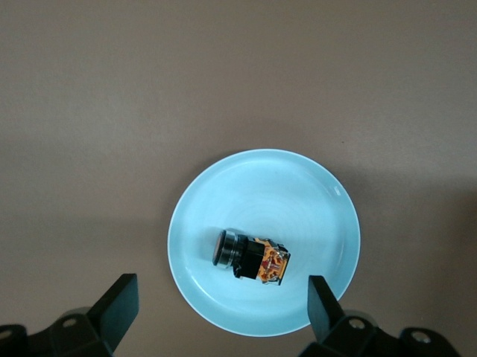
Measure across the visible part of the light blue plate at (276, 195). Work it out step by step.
Real span: about 18.5 cm
Edge pixels: (190, 304), (335, 179)
Apparent span = sqrt((335 - 190)^2 + (304 - 179)^2) = 191 px
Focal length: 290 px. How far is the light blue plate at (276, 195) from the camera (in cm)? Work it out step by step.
Distance = focal length * real span / apparent span = 290 * 18.5 / 191 = 28.1 cm
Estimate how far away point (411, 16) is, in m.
0.284
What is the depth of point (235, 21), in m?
0.273
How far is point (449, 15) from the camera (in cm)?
28.6
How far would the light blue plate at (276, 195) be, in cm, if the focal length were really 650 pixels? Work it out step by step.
Distance = focal length * real span / apparent span = 650 * 18.5 / 191 = 63.0 cm
